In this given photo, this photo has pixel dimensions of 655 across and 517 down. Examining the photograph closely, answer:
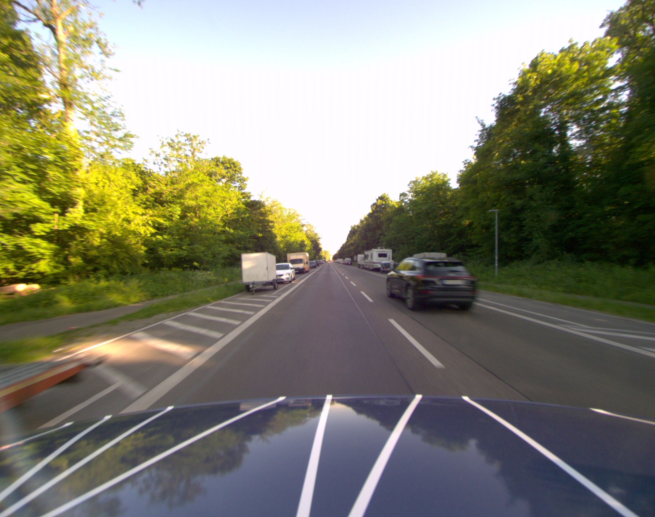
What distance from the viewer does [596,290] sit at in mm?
11683

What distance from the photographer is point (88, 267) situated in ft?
48.1

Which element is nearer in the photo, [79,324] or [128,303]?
[79,324]

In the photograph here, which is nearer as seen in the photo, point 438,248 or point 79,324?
point 79,324

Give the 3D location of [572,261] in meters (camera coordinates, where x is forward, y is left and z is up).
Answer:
(17.70, -16.59, -0.19)

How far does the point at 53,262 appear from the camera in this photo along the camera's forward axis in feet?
46.5

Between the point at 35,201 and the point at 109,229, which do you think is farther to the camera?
the point at 109,229

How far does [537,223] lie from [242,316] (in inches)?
810

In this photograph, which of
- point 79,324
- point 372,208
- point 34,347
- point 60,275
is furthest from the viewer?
point 372,208

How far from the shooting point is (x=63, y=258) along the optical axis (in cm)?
1416

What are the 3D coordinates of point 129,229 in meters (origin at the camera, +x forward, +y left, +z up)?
(17.00, 12.57, 1.84)

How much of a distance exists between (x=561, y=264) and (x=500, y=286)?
1590 cm

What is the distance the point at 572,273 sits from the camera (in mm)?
13709

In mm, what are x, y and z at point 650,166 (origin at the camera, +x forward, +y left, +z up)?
(14971, -18415, 5234)

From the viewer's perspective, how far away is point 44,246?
41.6ft

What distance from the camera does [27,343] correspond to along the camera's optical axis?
19.2 feet

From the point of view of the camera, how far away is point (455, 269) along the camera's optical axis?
5658 millimetres

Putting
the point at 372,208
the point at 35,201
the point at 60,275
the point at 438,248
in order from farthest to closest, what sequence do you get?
the point at 372,208 → the point at 438,248 → the point at 60,275 → the point at 35,201

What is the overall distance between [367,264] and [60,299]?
36561mm

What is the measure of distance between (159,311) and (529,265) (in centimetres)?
2237

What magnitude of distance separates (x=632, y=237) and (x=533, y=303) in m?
12.6

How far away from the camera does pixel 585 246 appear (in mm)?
17213

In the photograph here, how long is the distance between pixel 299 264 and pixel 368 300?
2298 centimetres
